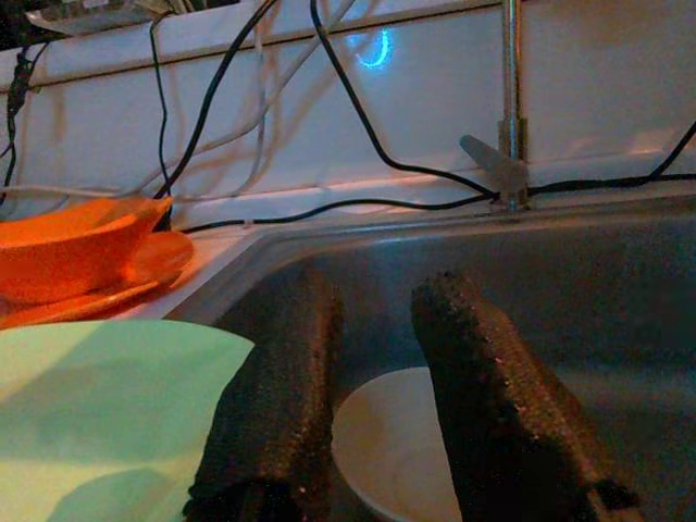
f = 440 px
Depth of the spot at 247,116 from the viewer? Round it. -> About 19 in
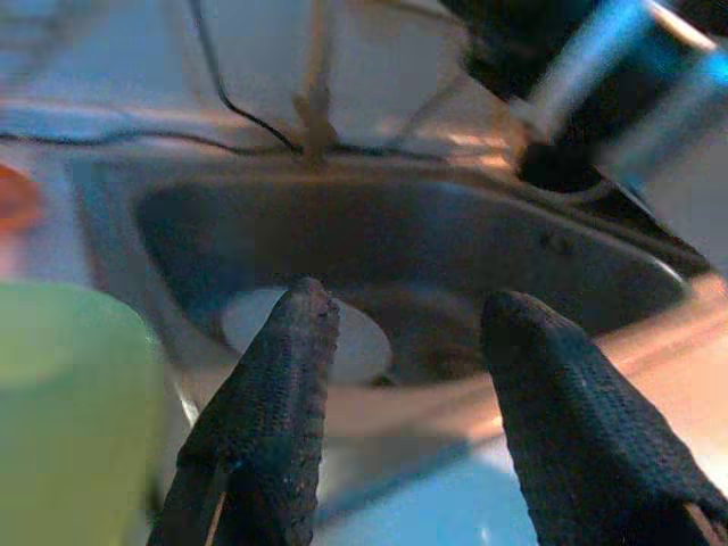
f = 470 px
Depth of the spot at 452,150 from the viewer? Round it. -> About 30 in
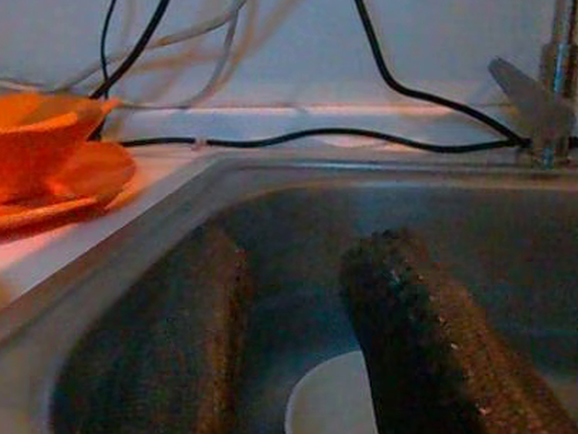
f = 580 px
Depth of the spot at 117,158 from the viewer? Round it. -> About 17 in
